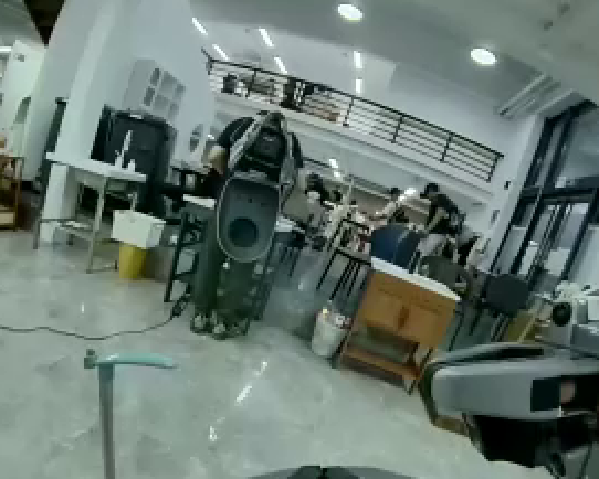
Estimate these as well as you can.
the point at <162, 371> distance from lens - 1.5 m
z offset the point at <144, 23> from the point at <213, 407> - 2.4 m
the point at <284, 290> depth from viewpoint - 2.7 m
